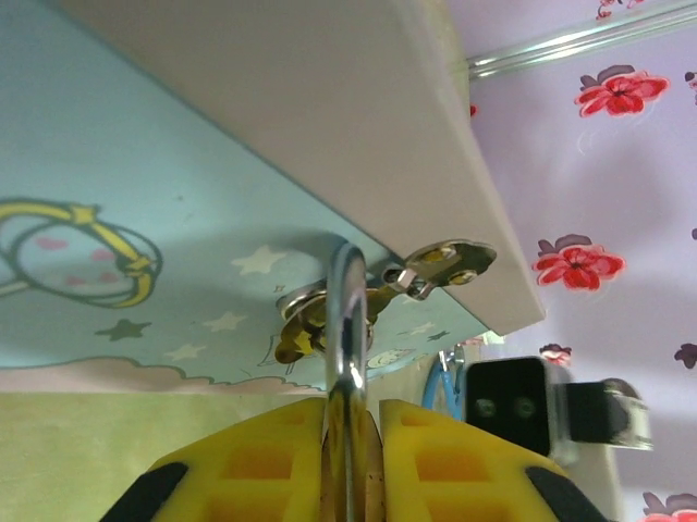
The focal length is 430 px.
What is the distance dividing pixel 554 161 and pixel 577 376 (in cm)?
33.3

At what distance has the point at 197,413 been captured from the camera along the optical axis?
6.08 inches

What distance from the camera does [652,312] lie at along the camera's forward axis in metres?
0.581

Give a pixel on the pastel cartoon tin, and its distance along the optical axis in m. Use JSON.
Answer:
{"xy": [131, 196], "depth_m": 0.060}

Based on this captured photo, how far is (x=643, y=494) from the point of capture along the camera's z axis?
547mm

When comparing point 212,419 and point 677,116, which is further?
point 677,116

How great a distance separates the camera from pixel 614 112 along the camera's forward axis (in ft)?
2.138

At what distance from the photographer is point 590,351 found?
605 mm

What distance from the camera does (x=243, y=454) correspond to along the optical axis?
0.070m

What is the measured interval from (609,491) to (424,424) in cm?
13.1

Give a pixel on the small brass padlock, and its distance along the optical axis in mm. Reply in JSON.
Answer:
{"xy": [302, 331], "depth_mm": 106}

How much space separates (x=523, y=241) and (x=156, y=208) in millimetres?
690

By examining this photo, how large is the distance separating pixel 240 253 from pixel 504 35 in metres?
0.762

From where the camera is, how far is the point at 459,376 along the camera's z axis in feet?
1.462

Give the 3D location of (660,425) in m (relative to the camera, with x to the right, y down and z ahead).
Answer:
(0.407, 0.216, 0.553)

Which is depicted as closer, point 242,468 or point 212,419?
point 242,468

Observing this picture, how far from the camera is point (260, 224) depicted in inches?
2.80

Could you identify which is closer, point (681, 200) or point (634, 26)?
point (681, 200)

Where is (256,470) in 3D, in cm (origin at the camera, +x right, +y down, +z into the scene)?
(-1.5, 3.4, 6.9)
